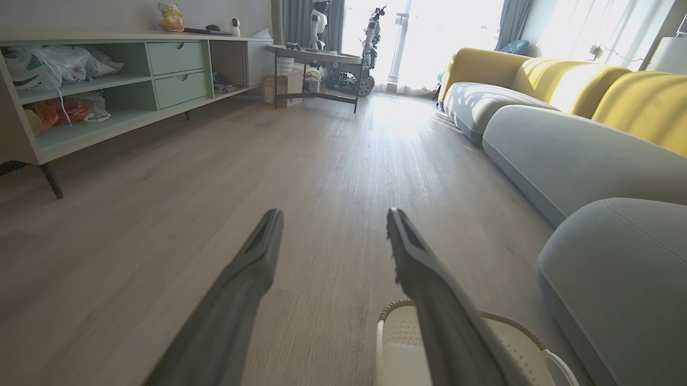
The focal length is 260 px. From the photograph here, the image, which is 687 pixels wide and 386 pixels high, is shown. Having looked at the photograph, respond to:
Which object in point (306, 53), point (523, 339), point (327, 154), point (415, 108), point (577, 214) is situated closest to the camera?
point (523, 339)

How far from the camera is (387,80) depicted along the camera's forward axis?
365.2cm

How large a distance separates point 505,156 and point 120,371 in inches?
63.13

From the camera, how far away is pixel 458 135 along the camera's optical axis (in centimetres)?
203.1

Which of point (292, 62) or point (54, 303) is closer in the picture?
point (54, 303)

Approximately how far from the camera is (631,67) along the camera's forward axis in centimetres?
157.7

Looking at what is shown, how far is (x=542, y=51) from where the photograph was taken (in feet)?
8.50

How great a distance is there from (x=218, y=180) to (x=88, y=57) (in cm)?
62.5

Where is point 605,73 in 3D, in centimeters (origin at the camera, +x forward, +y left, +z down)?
(147.1, -156.1, -65.7)

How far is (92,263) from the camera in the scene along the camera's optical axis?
636mm

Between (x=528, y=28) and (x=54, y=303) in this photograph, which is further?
(x=528, y=28)

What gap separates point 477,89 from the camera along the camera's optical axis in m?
2.04

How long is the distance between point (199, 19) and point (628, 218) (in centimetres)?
236.5

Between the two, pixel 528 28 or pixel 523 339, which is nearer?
pixel 523 339

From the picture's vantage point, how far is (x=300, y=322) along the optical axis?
0.57 meters

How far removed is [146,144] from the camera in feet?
4.20

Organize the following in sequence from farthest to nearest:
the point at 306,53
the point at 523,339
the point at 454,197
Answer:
the point at 306,53 > the point at 454,197 > the point at 523,339

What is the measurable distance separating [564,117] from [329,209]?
3.901 feet

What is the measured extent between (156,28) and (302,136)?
40.76 inches

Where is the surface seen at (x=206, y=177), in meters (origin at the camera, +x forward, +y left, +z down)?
(1.066, 0.552, -0.028)

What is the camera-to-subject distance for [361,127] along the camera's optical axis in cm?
192.7

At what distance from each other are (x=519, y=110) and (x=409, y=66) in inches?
97.22

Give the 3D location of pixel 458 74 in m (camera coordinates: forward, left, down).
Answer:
(2.626, -1.174, -1.117)
